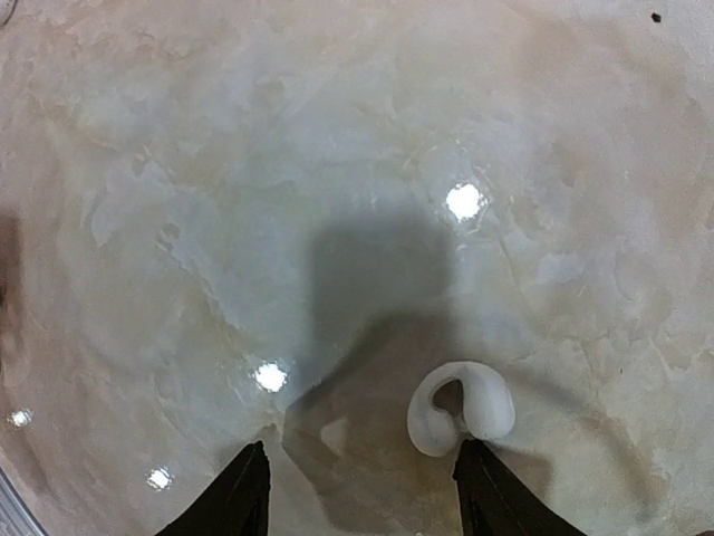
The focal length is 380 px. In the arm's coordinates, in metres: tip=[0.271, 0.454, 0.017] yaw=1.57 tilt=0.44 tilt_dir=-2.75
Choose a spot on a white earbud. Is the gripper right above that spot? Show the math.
White earbud: at (489, 412)
Going straight down, the gripper lands at: (367, 450)
Error right in the image ~ 0.033 m
Error up in the image ~ 0.016 m
Image right, in the arm's axes = (cos(yaw), sin(yaw)) = (cos(1.57), sin(1.57)) = (0.001, 1.000)
Image up, in the arm's axes = (-sin(yaw), cos(yaw)) = (-1.000, 0.001)
Move = error right * image right + error up * image up = 0.033 * (0.001, 1.000) + 0.016 * (-1.000, 0.001) = (-0.016, 0.033) m
Goal = tip + move = (0.271, 0.454) + (-0.016, 0.033) = (0.255, 0.487) m
Distance to move = sqrt((-0.016)**2 + 0.033**2) = 0.037 m
Lined up (within 0.02 m)? 0.037 >= 0.02, so no
